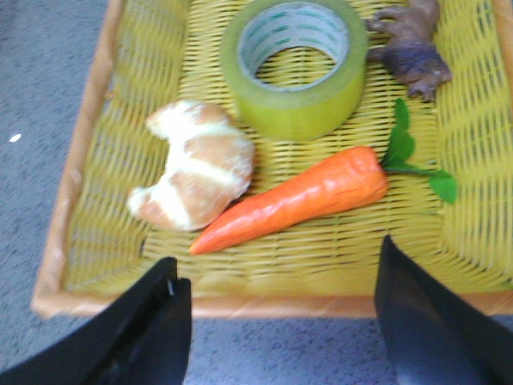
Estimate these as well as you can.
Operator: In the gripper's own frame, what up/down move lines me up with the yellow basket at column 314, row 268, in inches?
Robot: Down: 3.7 in
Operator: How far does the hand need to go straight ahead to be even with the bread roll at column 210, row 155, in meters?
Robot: 0.169 m
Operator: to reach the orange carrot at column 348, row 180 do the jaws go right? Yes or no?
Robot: Yes
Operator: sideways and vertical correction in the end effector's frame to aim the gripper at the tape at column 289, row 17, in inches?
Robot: Right: 0.3 in, then up: 2.6 in
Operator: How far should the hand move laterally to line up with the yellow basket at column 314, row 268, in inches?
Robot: Right: 1.0 in
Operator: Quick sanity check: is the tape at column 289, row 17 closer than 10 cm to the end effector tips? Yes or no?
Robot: No
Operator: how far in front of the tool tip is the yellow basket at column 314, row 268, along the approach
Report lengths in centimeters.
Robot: 14.9 cm
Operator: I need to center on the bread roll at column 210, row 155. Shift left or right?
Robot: Left
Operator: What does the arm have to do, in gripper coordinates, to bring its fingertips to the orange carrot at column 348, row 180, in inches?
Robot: Right: 1.8 in, then down: 1.4 in, then forward: 6.3 in
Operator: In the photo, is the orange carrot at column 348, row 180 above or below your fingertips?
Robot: Above
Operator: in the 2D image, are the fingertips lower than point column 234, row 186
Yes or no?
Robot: Yes
